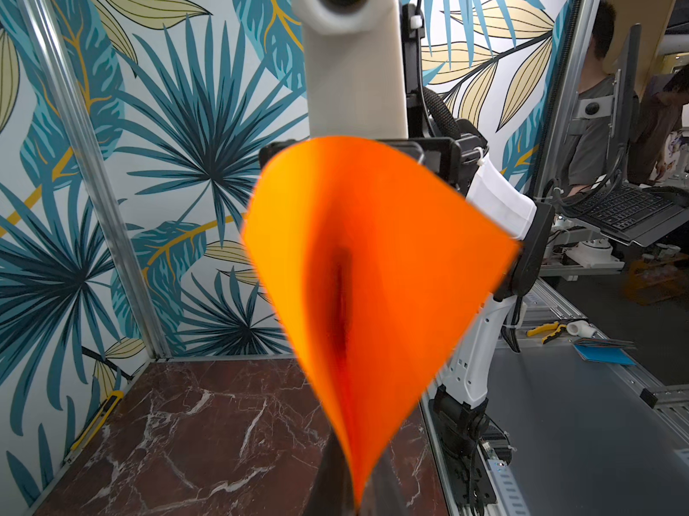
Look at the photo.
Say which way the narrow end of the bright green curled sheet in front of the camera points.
The curled sheet is orange, not green, and its narrow end points down.
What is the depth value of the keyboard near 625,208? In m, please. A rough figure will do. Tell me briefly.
It's 0.64 m away.
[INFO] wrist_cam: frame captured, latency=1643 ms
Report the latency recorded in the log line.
The recorded latency is 1643 ms.
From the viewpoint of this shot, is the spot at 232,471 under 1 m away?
Yes
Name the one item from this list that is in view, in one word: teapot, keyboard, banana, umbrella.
Keyboard
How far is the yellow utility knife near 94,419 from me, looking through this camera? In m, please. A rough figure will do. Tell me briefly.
Close to 0.67 m.
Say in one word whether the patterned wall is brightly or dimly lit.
Brightly
